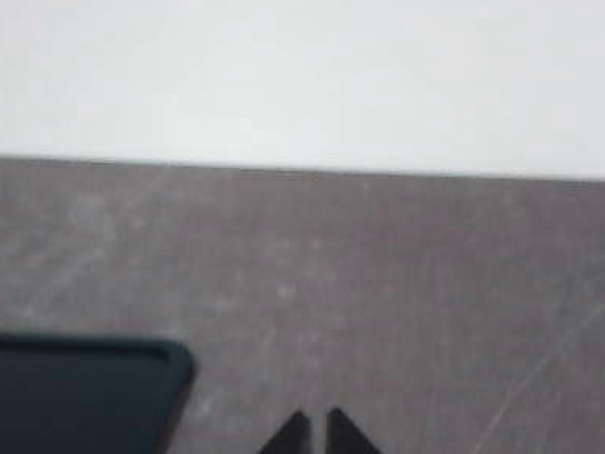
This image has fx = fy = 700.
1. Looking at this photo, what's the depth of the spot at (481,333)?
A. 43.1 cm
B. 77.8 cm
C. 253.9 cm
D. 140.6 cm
A
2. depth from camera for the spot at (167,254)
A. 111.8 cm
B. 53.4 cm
B
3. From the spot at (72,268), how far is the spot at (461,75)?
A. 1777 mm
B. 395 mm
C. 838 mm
B
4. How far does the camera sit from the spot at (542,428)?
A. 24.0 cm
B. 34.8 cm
B
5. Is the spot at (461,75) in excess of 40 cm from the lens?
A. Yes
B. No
A
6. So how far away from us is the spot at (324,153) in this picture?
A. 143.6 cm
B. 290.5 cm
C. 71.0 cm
C
